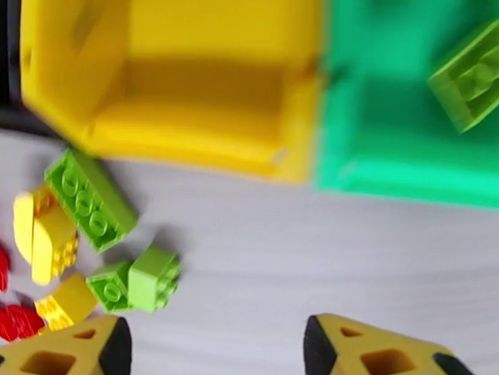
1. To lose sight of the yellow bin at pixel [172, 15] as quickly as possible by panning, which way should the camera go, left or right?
Right.
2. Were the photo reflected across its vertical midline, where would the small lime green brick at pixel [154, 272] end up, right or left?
Right.
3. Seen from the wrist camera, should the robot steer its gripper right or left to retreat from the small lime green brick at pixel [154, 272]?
Right.
